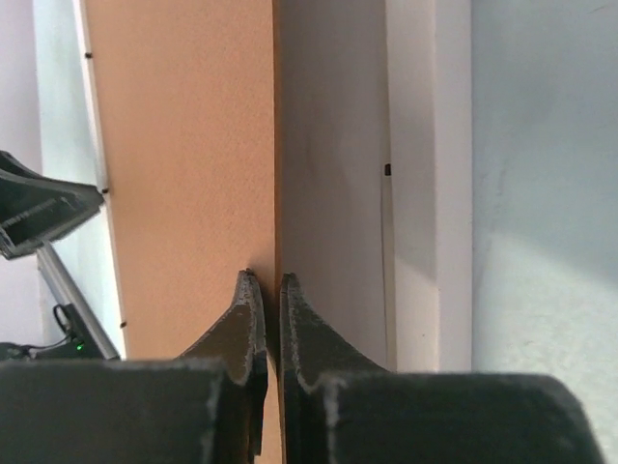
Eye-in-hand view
<question>Distance of the spot at pixel (483, 218) from the lens?</question>
<answer>About 15.4 cm.</answer>
<question>quick q: the spot at pixel (339, 214) under 30 cm from the cam?</question>
<answer>Yes.</answer>
<question>is the spot at pixel (411, 223) nearer to camera compared to the spot at pixel (22, 87)</question>
<answer>Yes.</answer>
<question>The spot at pixel (438, 208) or the spot at pixel (266, 146), which one's closer?</question>
<answer>The spot at pixel (266, 146).</answer>
<question>Along the viewing direction, how far away is the spot at pixel (543, 302)?</question>
<answer>About 14.4 cm.</answer>
<question>Measure the straight-line distance from the spot at pixel (411, 223) to the spot at pixel (22, 87).</question>
<answer>About 71.0 cm.</answer>
<question>Calculate the distance from the spot at pixel (483, 218) to the spot at pixel (543, 302).</question>
<answer>About 3.4 cm.</answer>
